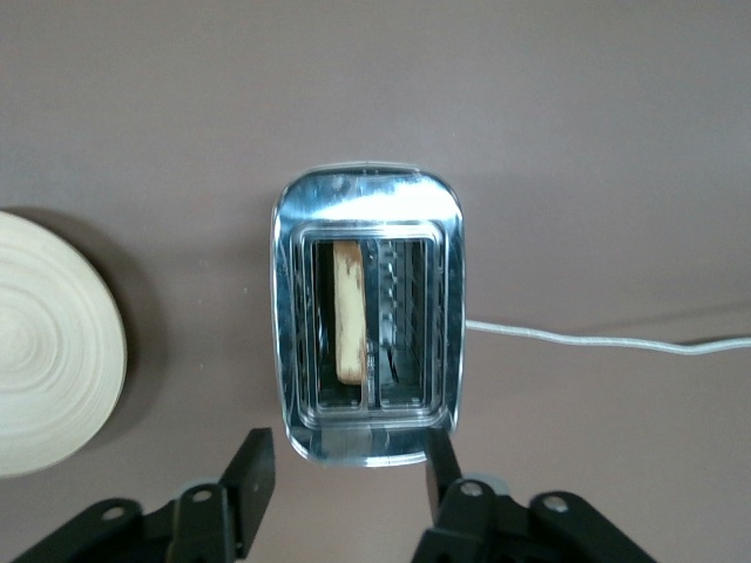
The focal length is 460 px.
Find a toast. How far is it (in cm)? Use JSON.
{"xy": [349, 310], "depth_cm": 34.6}
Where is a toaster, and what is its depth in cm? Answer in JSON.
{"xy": [358, 442], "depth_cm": 37.7}
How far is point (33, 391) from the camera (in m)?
0.522
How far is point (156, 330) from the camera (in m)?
0.534
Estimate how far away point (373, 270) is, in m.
0.357
